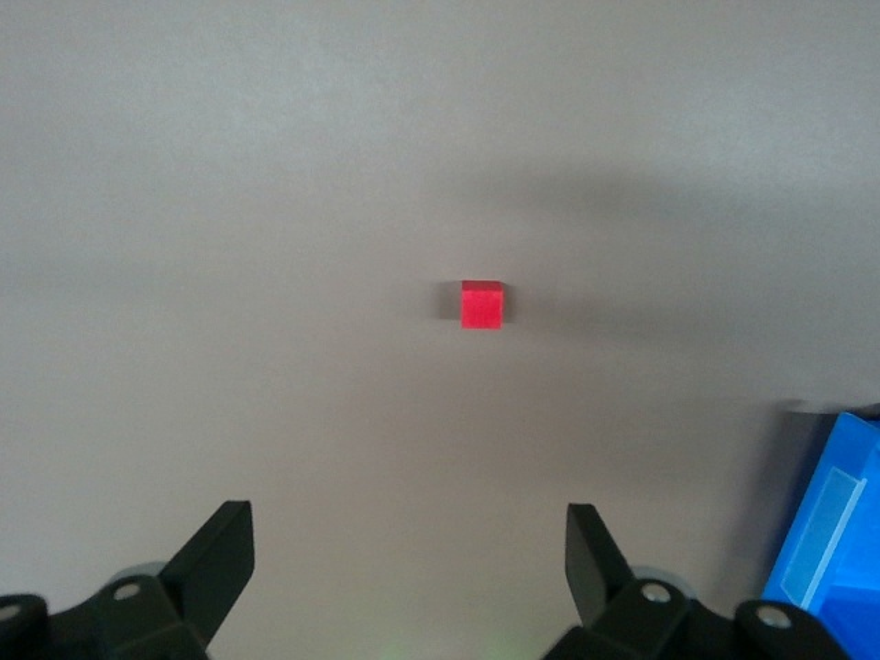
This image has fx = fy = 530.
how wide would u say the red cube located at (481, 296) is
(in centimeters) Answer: 3.5
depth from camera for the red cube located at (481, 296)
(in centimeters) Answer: 45.1
